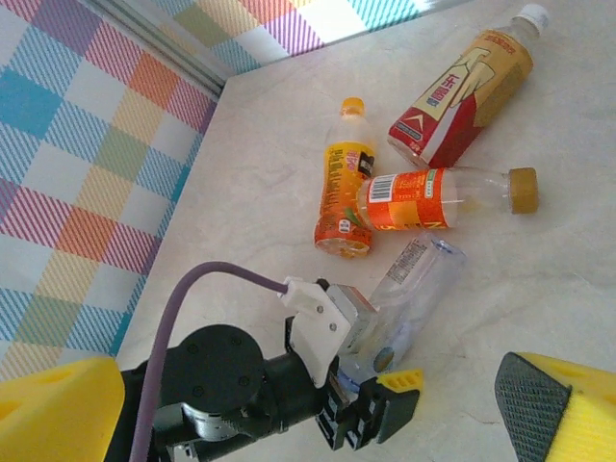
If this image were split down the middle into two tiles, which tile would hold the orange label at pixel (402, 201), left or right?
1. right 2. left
1. right
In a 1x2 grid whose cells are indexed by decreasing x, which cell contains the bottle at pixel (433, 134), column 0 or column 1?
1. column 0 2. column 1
1. column 0
